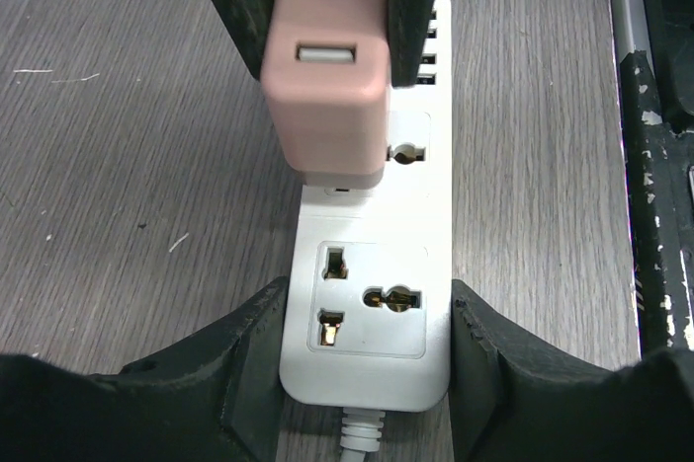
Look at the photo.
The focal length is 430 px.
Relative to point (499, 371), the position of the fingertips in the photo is higher.
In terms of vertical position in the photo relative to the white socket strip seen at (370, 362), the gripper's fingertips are further up.
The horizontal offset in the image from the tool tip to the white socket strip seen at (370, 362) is 0.002 m to the right.
